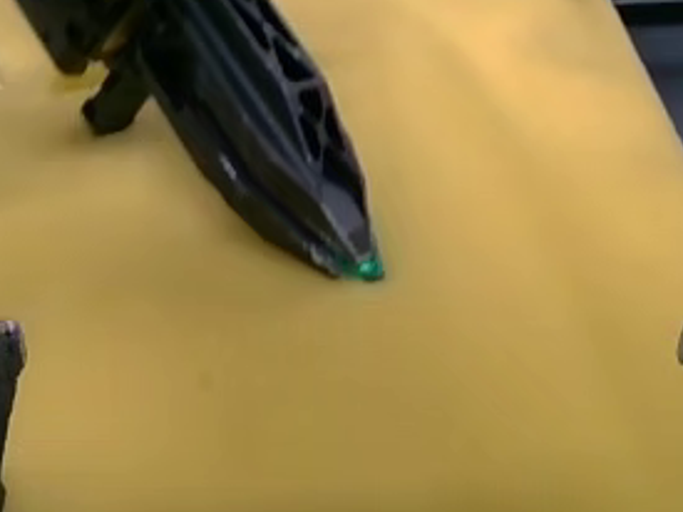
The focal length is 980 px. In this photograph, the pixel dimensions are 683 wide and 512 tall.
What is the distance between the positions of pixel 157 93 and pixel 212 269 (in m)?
0.047

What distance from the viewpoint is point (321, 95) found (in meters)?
0.222

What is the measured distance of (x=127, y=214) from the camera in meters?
0.246

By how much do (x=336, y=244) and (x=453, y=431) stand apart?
0.054 metres

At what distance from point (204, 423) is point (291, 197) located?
58 millimetres

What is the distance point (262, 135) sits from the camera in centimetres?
21.9

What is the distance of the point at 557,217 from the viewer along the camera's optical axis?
0.239 metres

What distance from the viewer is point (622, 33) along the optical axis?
1.016 feet

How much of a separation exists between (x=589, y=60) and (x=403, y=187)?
3.33 inches

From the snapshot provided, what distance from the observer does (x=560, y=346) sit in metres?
0.207

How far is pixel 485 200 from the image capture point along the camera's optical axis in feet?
0.803

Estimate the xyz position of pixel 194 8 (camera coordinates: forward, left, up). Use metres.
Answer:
(0.222, 0.033, 0.056)

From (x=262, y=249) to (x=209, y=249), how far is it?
0.013 meters

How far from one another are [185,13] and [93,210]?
58mm

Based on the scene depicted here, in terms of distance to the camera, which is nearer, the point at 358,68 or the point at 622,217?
the point at 622,217

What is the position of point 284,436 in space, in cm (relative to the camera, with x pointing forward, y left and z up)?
(19.2, 1.1, -3.6)

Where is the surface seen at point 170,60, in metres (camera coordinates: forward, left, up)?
(0.235, 0.041, 0.047)

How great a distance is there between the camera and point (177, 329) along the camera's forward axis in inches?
8.47

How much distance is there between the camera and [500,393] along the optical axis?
0.648 feet

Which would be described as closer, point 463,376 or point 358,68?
point 463,376
